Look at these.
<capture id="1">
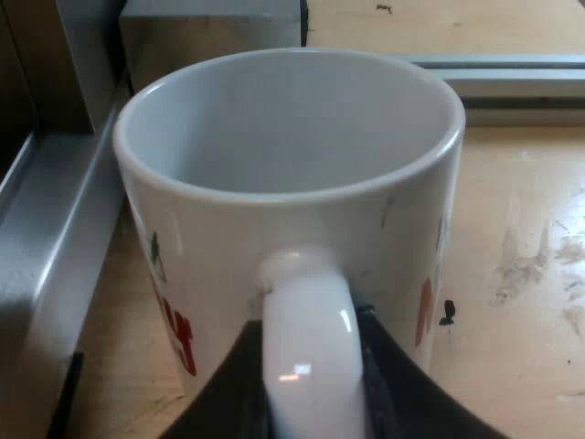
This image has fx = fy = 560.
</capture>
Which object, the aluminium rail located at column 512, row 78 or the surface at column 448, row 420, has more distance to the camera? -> The aluminium rail located at column 512, row 78
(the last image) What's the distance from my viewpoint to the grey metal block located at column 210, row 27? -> 23.6 cm
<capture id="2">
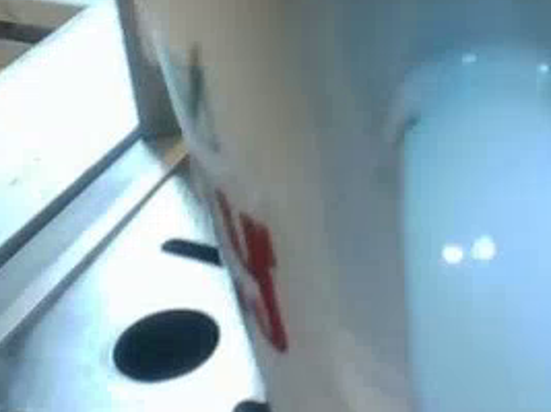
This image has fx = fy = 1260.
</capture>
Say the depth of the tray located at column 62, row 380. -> 22.2 cm
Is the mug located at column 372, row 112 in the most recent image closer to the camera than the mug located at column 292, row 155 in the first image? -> Yes
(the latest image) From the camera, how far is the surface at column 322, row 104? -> 13.3 cm
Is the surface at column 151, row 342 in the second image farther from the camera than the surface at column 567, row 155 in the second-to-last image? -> No
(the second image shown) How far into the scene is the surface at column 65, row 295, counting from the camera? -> 24.2 cm
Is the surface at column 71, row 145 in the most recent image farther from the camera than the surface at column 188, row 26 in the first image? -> Yes
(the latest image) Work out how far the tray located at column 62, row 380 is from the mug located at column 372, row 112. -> 11.0 cm
